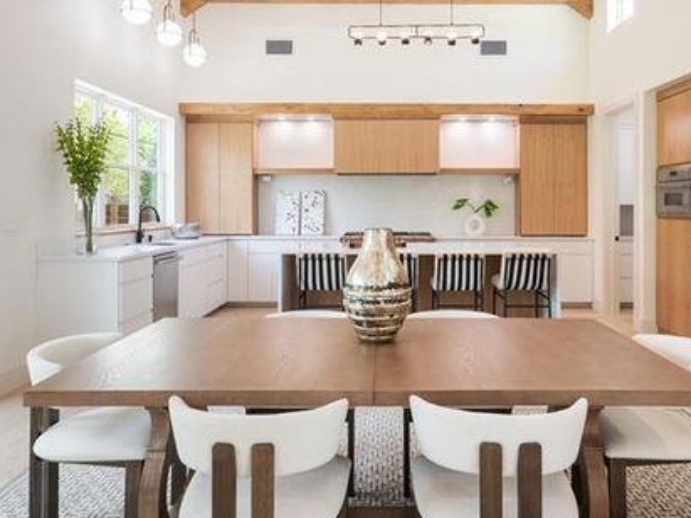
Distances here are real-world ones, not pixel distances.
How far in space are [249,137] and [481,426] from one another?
20.7ft

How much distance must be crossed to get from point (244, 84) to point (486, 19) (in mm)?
3021

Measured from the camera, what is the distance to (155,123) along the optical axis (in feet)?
22.5

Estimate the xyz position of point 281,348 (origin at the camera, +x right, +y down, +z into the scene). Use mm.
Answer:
(-219, 312, 2216)

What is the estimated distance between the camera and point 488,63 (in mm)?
7056

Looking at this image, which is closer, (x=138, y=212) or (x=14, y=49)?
(x=14, y=49)

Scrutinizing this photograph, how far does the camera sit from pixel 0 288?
13.2ft

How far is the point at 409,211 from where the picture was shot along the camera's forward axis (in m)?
7.63

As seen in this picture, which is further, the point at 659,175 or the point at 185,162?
the point at 185,162

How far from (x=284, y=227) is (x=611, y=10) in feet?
14.8

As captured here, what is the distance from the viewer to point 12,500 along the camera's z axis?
8.78 feet

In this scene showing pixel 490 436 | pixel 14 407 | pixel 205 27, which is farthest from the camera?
pixel 205 27

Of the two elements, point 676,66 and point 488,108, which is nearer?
point 676,66

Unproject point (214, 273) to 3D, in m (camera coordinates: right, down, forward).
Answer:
(-1.42, 0.13, 6.83)

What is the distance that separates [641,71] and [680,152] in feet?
3.27

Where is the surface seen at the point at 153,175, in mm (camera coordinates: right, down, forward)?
(-2095, -950, 6840)

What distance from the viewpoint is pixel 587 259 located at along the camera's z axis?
22.6 ft

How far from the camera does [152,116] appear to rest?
6.67m

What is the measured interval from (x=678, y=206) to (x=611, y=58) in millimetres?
2085

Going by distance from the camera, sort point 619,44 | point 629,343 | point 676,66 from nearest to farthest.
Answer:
point 629,343
point 676,66
point 619,44

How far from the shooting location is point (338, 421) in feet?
5.15

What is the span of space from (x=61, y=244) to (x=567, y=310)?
17.1 feet

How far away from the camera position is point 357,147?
23.5ft
